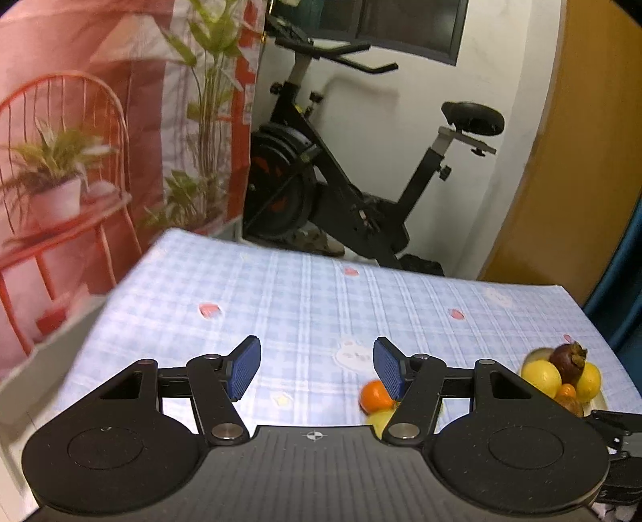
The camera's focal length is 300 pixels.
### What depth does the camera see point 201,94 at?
Depth: 71.3 centimetres.

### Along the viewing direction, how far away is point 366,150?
Approximately 122.9 centimetres.

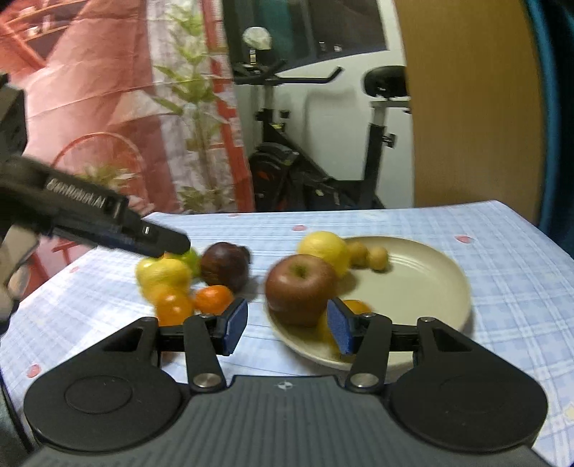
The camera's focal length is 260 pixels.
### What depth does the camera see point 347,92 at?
Depth: 116.4 centimetres.

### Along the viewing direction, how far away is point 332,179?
Approximately 96.9 centimetres.

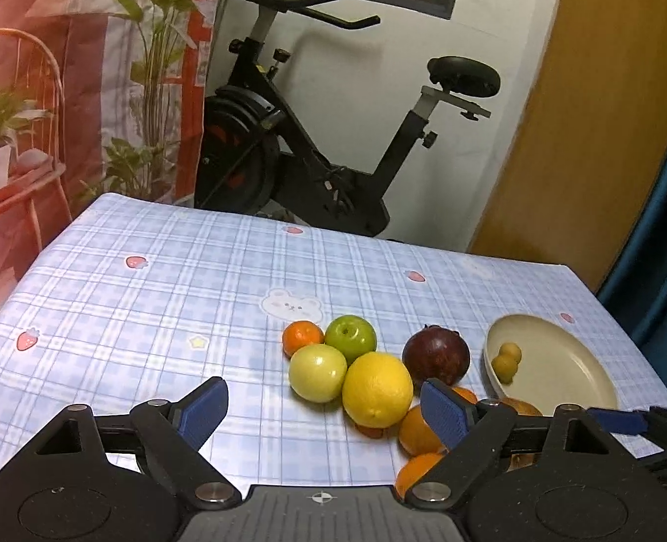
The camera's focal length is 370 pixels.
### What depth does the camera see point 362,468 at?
Depth: 24.3 centimetres.

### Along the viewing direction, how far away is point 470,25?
Approximately 98.6 centimetres.

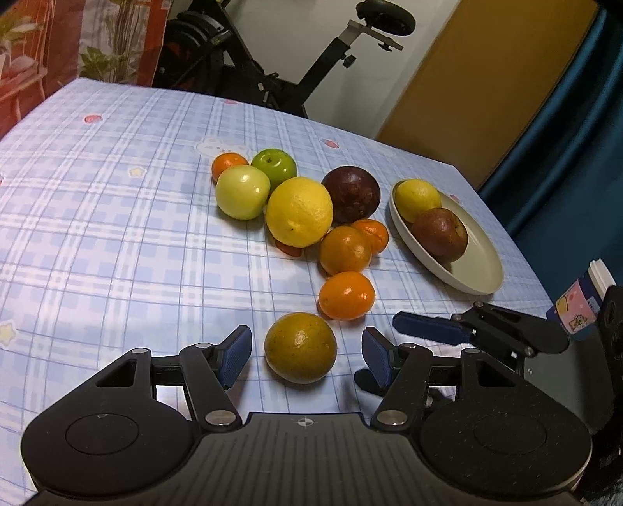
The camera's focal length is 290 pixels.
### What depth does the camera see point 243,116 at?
Depth: 38.3 centimetres.

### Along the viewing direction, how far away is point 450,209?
Approximately 41.0 centimetres.

